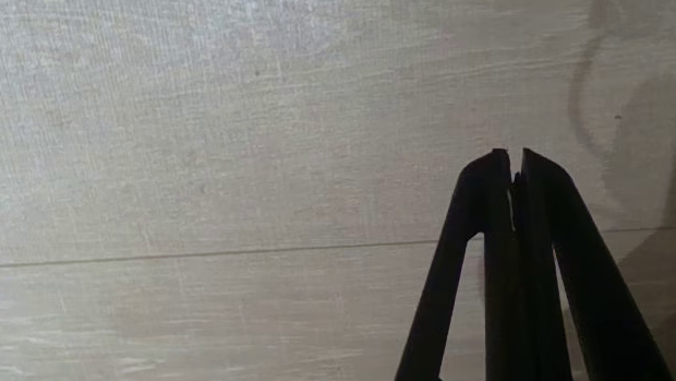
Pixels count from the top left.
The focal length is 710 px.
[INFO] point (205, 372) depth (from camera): 534 millimetres
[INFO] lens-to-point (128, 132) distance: 471 millimetres
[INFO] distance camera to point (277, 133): 454 millimetres
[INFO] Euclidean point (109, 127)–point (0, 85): 69 millimetres
